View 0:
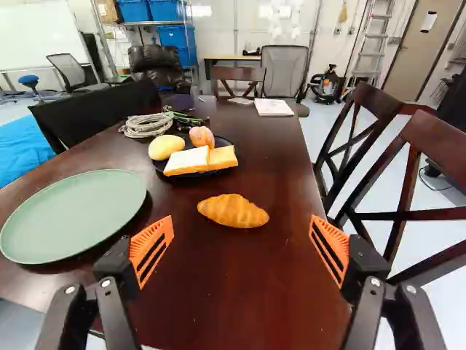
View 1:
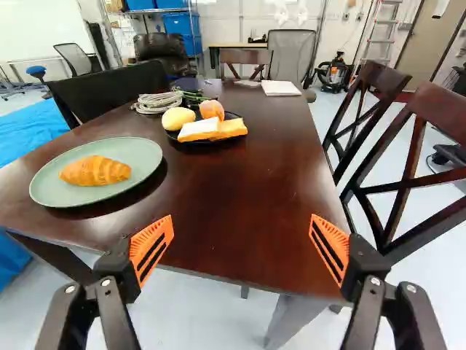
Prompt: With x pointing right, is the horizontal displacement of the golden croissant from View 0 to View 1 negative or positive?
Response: negative

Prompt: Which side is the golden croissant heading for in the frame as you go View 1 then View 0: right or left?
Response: right

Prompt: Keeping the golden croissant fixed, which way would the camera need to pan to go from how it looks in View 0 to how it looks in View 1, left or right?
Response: right

